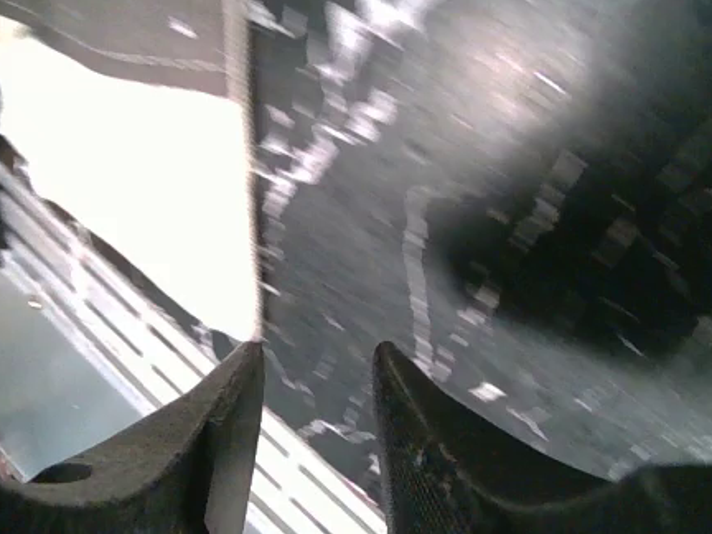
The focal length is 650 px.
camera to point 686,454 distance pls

5.4 inches

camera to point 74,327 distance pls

13.2 inches

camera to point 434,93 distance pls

5.2 inches

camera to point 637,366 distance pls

5.3 inches

